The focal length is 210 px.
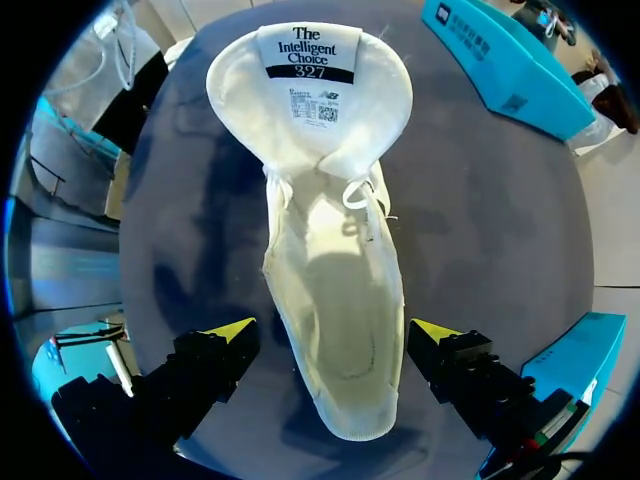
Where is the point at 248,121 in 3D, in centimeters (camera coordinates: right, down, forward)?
(-3.7, -5.5, 7.5)

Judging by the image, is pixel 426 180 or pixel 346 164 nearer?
pixel 346 164

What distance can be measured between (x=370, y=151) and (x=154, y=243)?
301 mm

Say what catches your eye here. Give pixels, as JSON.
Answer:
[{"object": "shoe", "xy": [335, 290]}]

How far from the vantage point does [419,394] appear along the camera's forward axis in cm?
19.0

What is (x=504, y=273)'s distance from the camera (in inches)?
7.83

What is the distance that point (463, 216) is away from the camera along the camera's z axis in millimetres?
207

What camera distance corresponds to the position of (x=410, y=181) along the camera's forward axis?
213 millimetres

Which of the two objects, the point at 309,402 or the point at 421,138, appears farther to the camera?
the point at 421,138

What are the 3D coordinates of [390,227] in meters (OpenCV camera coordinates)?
(0.058, -0.019, 0.209)

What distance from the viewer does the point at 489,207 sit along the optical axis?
8.15 inches

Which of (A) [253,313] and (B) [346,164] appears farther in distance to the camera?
(A) [253,313]

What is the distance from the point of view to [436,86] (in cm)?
22.5

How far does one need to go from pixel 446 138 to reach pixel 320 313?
0.257m

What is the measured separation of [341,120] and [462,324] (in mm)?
233

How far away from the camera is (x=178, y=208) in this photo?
0.220 meters

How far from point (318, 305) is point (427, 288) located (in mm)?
113

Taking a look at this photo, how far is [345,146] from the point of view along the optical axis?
0.103 metres
